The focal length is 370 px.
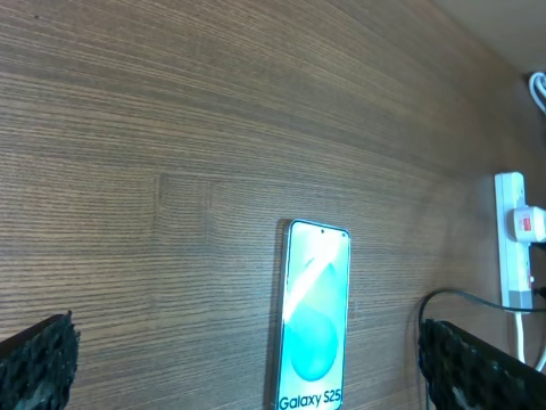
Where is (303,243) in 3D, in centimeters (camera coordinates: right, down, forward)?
(2.3, 2.9, 28.7)

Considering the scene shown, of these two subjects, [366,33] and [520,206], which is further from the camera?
[520,206]

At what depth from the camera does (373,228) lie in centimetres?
36.0

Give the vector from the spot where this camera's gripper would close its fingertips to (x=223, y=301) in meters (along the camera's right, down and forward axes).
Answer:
(-0.028, 0.030, 0.150)

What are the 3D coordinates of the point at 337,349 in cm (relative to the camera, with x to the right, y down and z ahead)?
(5.1, 11.5, 29.7)

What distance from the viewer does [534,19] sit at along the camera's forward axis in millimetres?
549

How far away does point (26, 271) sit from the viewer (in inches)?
6.90

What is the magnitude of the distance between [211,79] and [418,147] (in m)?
0.27

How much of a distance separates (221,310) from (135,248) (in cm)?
7.1

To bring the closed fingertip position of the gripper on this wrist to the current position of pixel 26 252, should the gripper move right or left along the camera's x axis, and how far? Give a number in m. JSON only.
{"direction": "left", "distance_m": 0.117}

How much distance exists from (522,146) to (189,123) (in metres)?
0.65

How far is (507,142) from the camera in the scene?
0.62 meters

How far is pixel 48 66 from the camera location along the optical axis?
0.19m

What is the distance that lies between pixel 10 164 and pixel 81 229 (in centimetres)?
4.6

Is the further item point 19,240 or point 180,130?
point 180,130

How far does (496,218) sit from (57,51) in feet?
1.91

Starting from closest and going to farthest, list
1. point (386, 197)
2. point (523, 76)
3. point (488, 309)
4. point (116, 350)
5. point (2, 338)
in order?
point (2, 338) < point (116, 350) < point (386, 197) < point (488, 309) < point (523, 76)

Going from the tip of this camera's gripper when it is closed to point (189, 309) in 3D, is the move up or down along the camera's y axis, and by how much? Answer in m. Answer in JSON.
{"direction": "down", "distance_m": 0.031}

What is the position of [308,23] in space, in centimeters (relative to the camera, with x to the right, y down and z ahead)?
(3.2, -16.2, 33.0)

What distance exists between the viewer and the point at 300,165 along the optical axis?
30.5 centimetres

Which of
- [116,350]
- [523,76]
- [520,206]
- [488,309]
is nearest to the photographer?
[116,350]

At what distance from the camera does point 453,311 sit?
44.5 cm

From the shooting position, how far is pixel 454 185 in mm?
480

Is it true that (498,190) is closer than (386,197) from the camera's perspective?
No

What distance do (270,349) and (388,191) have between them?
204mm

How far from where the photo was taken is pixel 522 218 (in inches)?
20.84

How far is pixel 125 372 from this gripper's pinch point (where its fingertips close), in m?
0.14
